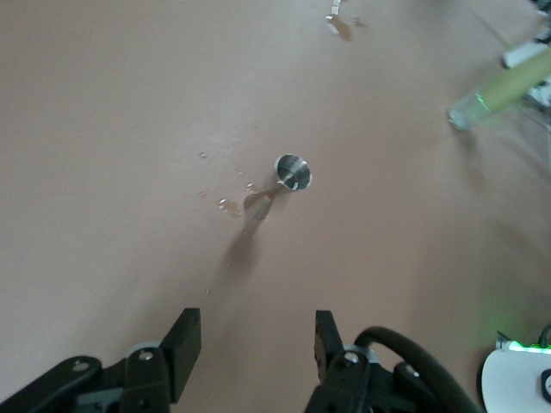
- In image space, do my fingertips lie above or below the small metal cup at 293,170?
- below
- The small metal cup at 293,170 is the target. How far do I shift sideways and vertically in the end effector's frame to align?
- right: 2.8 cm and up: 8.8 cm
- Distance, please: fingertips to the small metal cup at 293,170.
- about 26.1 cm
